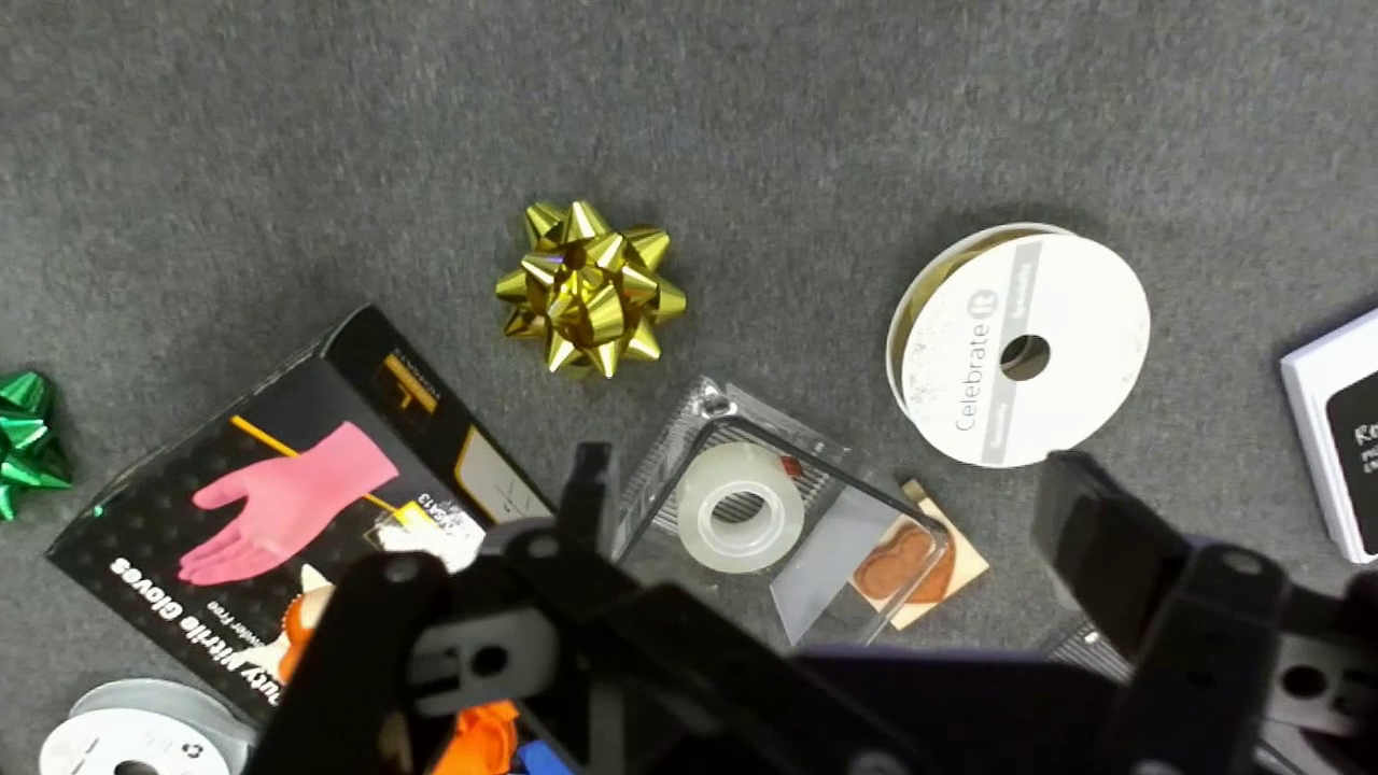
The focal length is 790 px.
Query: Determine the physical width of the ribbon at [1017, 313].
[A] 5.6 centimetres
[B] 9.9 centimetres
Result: B
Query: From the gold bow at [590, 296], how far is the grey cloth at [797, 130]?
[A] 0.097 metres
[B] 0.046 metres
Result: A
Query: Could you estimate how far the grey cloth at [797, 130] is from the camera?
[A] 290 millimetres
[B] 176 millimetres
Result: A
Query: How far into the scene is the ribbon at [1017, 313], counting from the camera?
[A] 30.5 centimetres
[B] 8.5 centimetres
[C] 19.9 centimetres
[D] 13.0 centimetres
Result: A
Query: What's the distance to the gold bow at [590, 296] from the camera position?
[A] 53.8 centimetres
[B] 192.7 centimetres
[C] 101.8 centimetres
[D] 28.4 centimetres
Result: D
